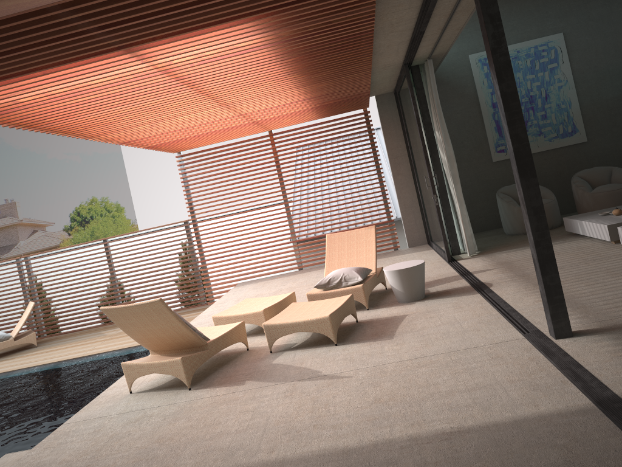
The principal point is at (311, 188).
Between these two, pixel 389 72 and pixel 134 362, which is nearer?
pixel 134 362

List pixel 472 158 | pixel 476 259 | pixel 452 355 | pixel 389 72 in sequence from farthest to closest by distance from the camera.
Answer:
pixel 472 158 > pixel 389 72 > pixel 476 259 > pixel 452 355

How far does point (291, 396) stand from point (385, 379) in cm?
69

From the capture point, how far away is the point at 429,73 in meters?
7.95

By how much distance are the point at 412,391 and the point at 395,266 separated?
262 cm

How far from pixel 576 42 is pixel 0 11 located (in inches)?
380

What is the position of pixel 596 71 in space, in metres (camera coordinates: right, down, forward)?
(5.24, -2.14, 9.85)

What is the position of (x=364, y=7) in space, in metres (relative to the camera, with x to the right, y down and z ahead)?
(0.43, -1.46, 4.35)

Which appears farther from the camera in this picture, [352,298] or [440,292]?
[440,292]

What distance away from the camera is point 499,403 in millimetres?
3058

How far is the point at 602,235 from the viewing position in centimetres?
662

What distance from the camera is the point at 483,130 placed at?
33.0 feet

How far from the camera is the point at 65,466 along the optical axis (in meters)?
3.52

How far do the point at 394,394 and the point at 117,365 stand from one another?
5.09 meters

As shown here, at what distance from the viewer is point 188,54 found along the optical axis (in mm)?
4593

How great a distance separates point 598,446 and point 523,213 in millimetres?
1772

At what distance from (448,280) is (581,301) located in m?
2.16

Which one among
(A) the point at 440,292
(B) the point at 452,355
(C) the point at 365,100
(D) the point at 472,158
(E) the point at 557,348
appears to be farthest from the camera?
(D) the point at 472,158

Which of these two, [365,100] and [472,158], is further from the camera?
[472,158]

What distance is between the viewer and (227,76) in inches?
220

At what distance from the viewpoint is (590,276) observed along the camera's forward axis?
17.2ft

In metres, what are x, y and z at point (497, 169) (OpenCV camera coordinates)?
(3.49, -0.34, 10.04)

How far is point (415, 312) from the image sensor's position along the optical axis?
214 inches
